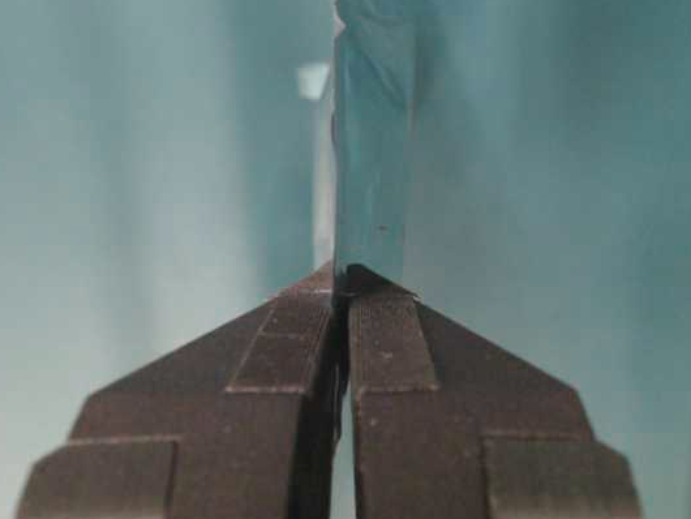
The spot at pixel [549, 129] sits 330 millimetres from the camera.
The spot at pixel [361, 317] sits 120 millimetres from the camera.
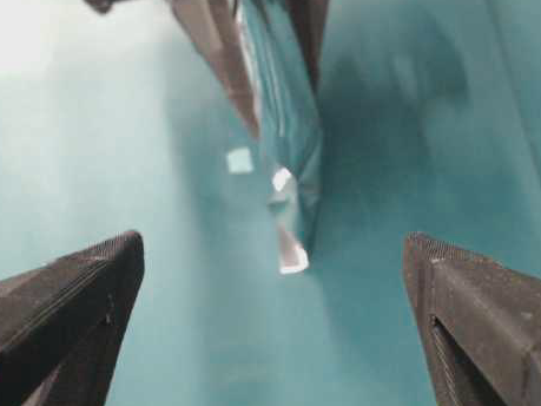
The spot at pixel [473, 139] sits 409 millimetres from the camera.
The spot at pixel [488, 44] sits 428 millimetres from the camera.
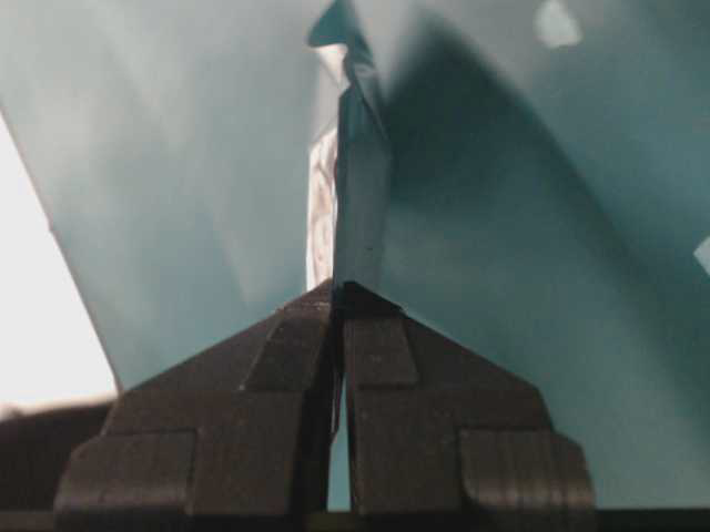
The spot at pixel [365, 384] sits 96 millimetres from the camera.
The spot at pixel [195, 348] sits 371 millimetres from the camera.
